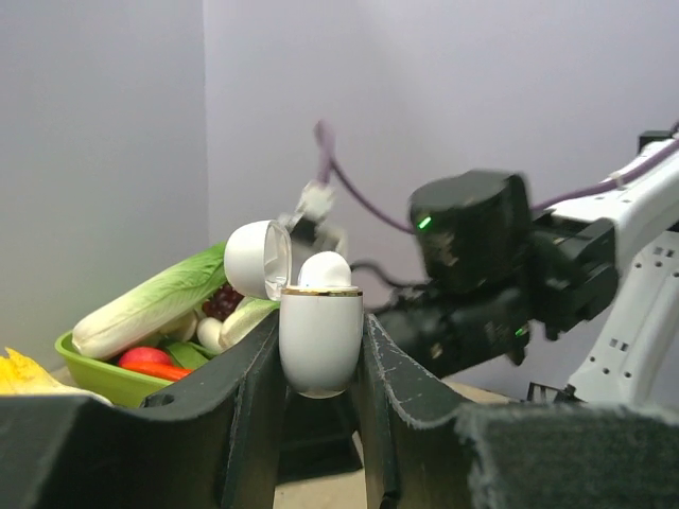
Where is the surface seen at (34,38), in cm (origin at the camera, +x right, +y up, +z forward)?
(-45.1, 31.7, 59.3)

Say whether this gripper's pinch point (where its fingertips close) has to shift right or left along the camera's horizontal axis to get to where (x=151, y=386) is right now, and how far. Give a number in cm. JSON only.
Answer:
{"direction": "left", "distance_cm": 25.0}

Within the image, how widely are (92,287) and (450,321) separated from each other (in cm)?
69.7

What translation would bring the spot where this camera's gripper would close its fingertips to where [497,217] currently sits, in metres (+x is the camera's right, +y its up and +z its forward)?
(0.093, 0.047, 0.084)

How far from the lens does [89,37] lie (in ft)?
2.169

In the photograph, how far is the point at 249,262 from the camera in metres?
0.106

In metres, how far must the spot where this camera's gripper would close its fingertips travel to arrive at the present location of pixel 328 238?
0.117

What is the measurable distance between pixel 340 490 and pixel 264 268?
1.514 ft

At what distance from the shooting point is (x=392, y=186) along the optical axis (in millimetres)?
764

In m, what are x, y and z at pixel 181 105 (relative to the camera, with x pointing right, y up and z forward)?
(-0.339, 0.314, 0.847)

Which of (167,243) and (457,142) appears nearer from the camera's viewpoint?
(457,142)

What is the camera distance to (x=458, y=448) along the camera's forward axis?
1.36 inches

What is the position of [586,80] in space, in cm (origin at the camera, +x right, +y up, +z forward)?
(35.7, 26.5, 60.8)

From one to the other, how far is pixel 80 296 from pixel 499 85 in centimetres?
78.5

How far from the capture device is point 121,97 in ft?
2.375

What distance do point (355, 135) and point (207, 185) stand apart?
381 mm

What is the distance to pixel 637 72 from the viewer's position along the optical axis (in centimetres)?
58.1

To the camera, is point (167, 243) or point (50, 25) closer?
point (50, 25)

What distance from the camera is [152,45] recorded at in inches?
30.14

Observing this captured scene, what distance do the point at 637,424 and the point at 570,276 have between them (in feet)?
0.838

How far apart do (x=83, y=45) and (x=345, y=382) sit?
2.573 feet

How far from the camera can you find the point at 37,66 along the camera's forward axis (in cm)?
60.1

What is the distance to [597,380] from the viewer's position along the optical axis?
41.7 cm

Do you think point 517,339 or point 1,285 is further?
point 1,285

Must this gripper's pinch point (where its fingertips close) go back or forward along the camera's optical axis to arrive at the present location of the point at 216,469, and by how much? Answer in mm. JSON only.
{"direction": "back", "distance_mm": 90}

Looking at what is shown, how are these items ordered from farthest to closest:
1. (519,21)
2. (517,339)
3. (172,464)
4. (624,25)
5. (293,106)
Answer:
(293,106) > (519,21) > (624,25) > (517,339) > (172,464)

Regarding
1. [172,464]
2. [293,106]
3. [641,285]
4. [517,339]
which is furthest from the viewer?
[293,106]
